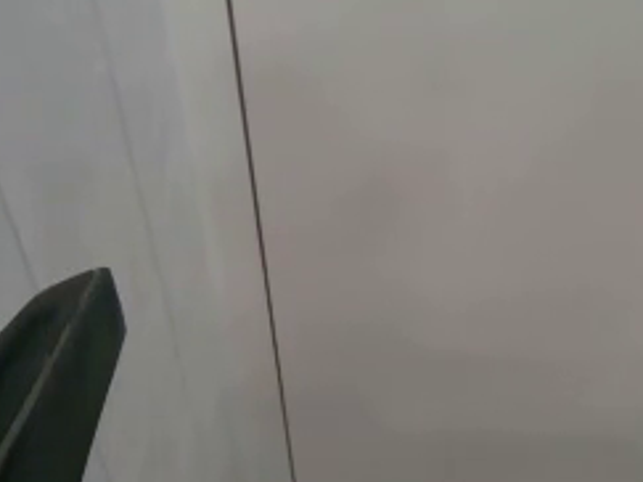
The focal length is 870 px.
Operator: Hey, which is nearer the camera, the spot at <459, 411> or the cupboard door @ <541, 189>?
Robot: Going with the cupboard door @ <541, 189>.
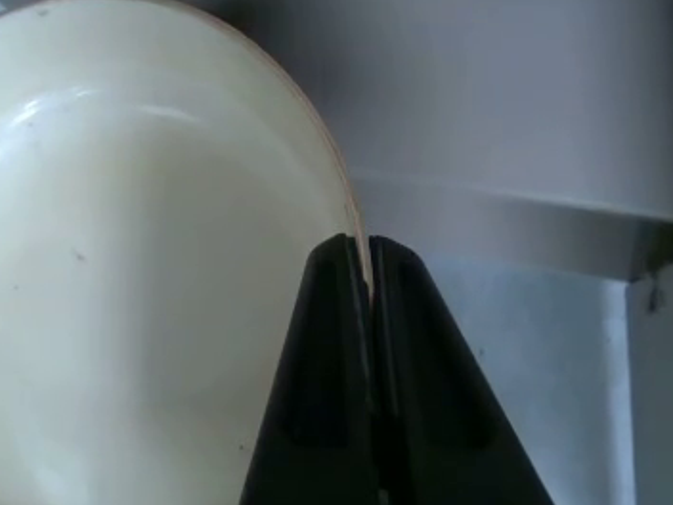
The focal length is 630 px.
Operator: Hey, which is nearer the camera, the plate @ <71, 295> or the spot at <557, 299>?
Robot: Going with the plate @ <71, 295>.
